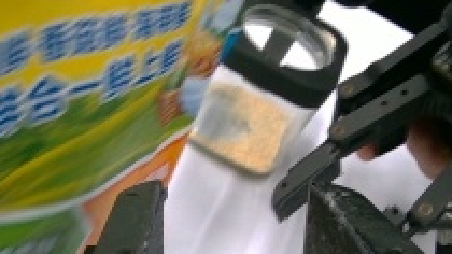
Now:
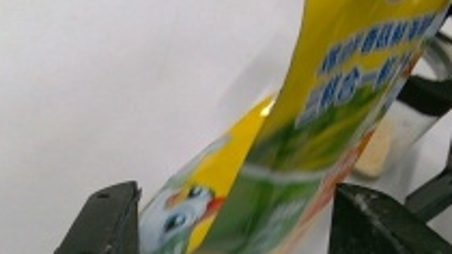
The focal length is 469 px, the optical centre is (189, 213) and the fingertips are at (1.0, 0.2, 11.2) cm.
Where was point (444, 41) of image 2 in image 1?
[320, 28]
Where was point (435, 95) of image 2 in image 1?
[306, 86]
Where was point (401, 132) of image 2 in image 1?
[286, 125]
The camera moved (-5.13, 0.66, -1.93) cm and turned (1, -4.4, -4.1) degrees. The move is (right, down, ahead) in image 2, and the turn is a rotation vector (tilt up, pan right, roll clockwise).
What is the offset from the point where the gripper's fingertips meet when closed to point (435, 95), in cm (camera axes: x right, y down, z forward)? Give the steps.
In image 1: (306, 86)
Lens distortion: small
With the camera's turn undone = (306, 86) rotated by (-1, 4.4, 4.1) degrees = (353, 102)
Parallax in x = 353 - 435 = -82 px
Pixels from centre = 353 - 189 = 164 px
Depth = (focal length * move right - pixels from centre * move ahead) / parallax = (469 * (-5.13) - 164 * (-1.93)) / (-82) = (-2405.97 - (-316.52)) / (-82) = -2089.45 / (-82) = 25.5 cm
Right of the camera ~ 13.5 cm
Down from the camera ~ -6.5 cm
From the fingertips = (right, down, depth) - fingertips = (13.5, -6.5, 25.5) - (1.0, 0.2, 11.2) = (12.5, -6.7, 14.3) cm
Between the fingers? no
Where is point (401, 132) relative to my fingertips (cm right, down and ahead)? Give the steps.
In image 1: (286, 125)
Lens distortion: small
With the camera's turn undone = (286, 125) rotated by (-1, 4.4, 4.1) degrees = (330, 140)
Parallax in x = 330 - 401 = -71 px
Pixels from centre = 330 - 189 = 141 px
Depth = (focal length * move right - pixels from centre * move ahead) / parallax = (469 * (-5.13) - 141 * (-1.93)) / (-71) = (-2405.97 - (-272.13)) / (-71) = -2133.84 / (-71) = 30.1 cm
Right of the camera = (x - centre x) * depth / focal length = (401 - 189) * 30.1 / 469 = 13.6 cm
Down from the camera = (y - centre y) * depth / focal length = (132 - 213) * 30.1 / 469 = -5.2 cm
From the fingertips = (right, down, depth) - fingertips = (13.6, -5.2, 30.1) - (1.0, 0.2, 11.2) = (12.6, -5.4, 18.9) cm
Between the fingers? no
